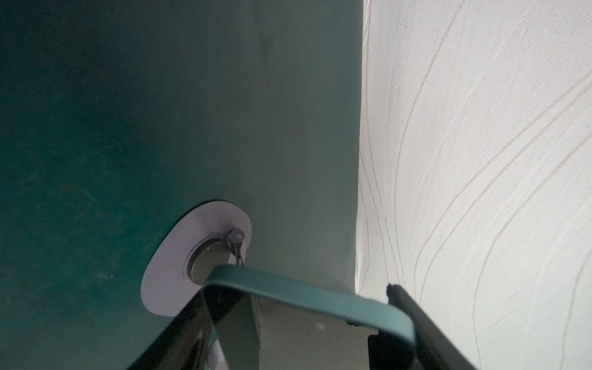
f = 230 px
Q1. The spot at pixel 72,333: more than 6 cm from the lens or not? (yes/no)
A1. Yes.

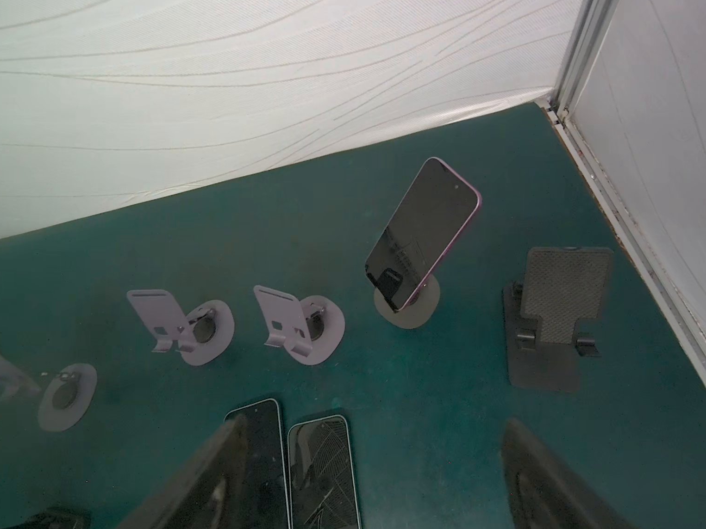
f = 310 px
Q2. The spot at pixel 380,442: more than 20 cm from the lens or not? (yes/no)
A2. Yes.

